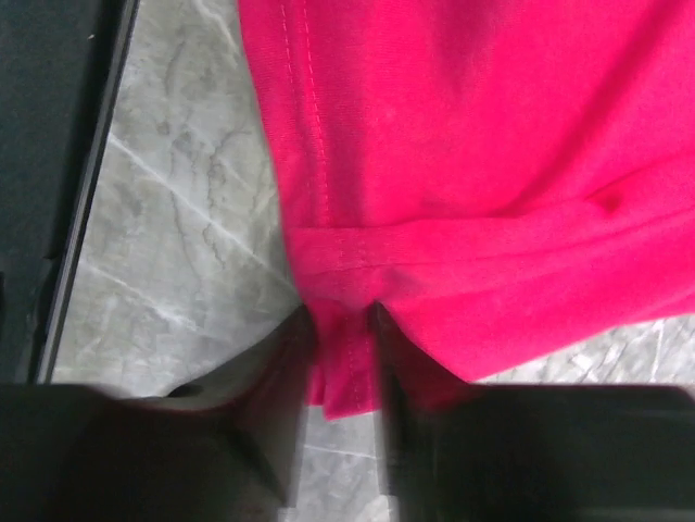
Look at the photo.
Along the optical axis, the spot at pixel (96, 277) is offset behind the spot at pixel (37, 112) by 2.1cm.
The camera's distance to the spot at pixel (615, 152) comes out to 14.2cm.
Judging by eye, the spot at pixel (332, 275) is 14.1cm from the camera.
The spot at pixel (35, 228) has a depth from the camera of 12.6cm.
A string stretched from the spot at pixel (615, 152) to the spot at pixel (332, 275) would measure 10.3cm.
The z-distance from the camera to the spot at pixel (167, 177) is 12.7cm.
